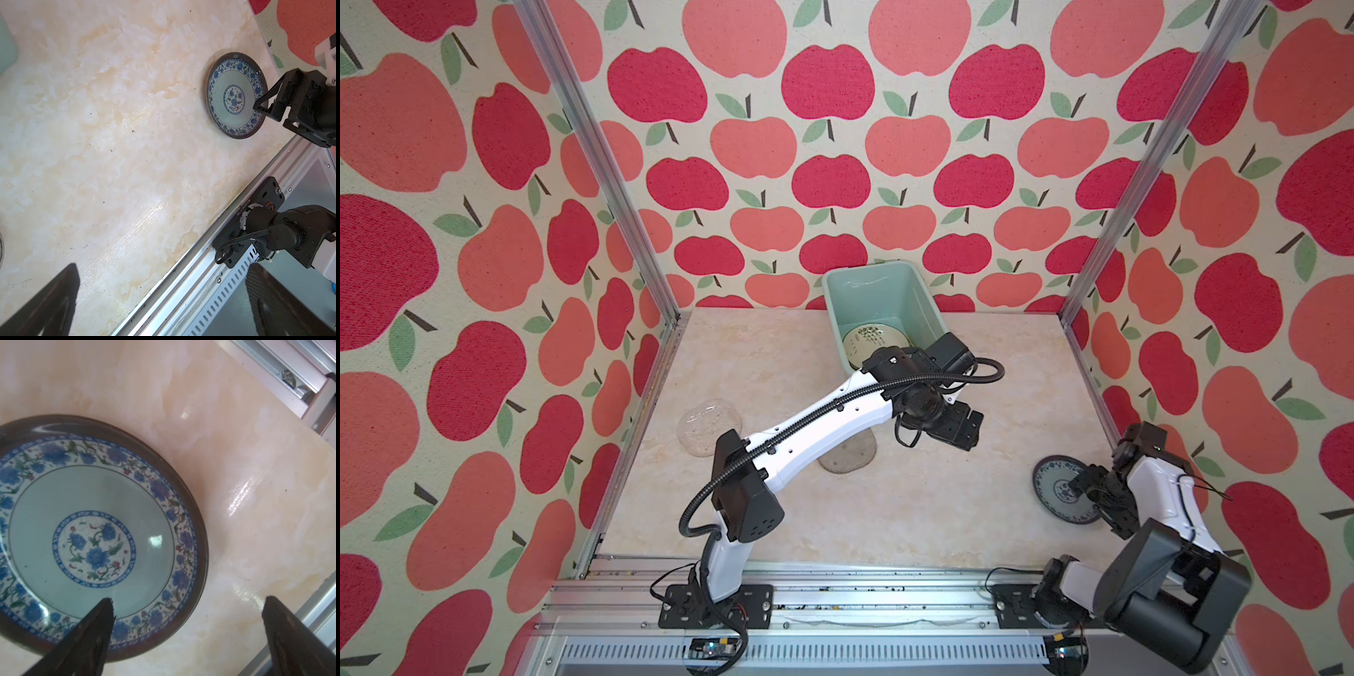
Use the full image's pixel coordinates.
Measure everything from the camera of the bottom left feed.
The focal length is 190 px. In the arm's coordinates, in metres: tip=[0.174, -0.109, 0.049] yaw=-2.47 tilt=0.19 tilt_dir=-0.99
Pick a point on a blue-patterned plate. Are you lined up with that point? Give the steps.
Blue-patterned plate: pixel (70, 537)
Where the gripper would land: (185, 571)
Error right in the image ~ -0.073 m
Error up in the image ~ 0.020 m
Image right, in the arm's axes = (cos(yaw), sin(yaw)) = (cos(-2.47), sin(-2.47)) = (-0.783, -0.622)
Image up, in the arm's axes = (-sin(yaw), cos(yaw)) = (0.622, -0.783)
Move = error right * image right + error up * image up = -0.073 * (-0.783, -0.622) + 0.020 * (0.622, -0.783) = (0.070, 0.030) m
Target = tip + move = (0.174, -0.109) + (0.070, 0.030) = (0.244, -0.079) m
Length of the move = sqrt(0.070**2 + 0.030**2) = 0.076 m
Lined up (within 0.02 m)? 0.076 >= 0.02, so no
